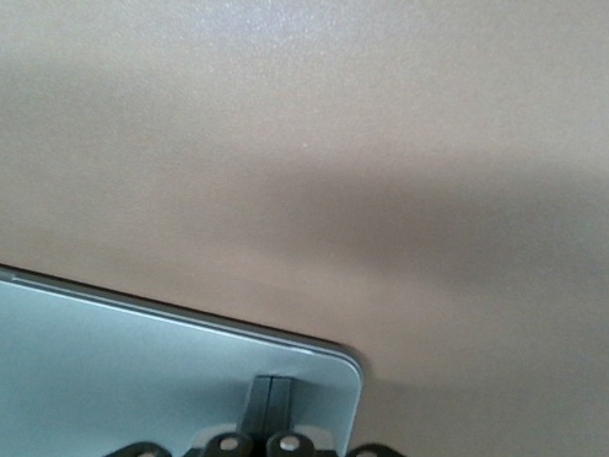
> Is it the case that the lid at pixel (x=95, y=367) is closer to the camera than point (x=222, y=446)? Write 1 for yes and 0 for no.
0
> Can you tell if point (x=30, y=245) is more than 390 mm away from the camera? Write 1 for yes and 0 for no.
0
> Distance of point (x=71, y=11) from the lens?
146 mm
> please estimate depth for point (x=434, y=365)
160 mm
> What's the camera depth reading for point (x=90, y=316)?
162 mm
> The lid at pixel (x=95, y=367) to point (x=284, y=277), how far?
76 mm
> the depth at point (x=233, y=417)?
165 mm
